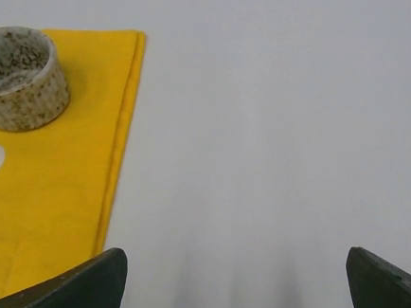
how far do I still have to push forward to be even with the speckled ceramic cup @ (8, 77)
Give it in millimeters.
That'd be 183 mm.
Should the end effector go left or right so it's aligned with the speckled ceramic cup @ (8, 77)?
Pretty sure it's left.
